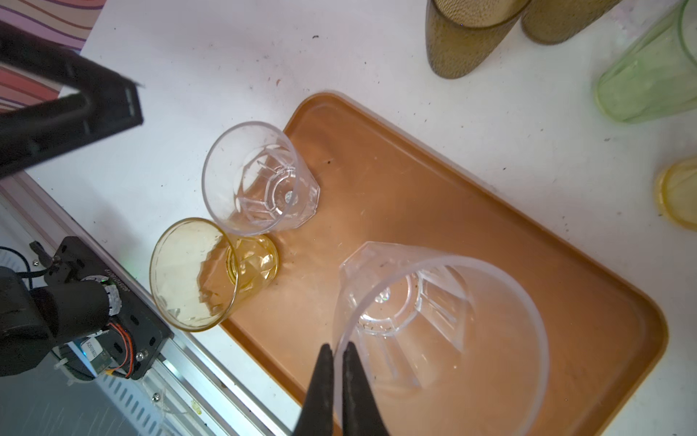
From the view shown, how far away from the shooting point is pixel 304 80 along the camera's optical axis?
0.28 m

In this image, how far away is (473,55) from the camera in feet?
0.67

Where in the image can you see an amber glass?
(200, 275)

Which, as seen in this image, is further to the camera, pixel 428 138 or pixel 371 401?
pixel 428 138

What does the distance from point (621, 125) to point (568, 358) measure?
0.659 feet

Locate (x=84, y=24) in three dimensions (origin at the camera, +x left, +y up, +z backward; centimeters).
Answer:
(39.5, 28.6, -38.6)

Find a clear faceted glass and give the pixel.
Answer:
(256, 177)

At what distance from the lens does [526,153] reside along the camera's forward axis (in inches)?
9.20

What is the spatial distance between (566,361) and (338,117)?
30.5cm

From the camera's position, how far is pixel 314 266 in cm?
26.5

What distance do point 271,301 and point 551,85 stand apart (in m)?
0.35

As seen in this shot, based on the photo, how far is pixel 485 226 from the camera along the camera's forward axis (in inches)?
9.21

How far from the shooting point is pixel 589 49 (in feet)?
0.75

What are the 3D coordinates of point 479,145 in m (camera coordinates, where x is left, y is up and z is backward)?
(-0.144, 0.067, -0.242)

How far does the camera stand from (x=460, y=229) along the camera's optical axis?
238 mm

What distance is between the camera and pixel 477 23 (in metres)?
0.17

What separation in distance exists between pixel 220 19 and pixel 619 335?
52.2 cm

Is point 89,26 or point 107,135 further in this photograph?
point 89,26

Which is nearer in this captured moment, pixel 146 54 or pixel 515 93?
pixel 515 93
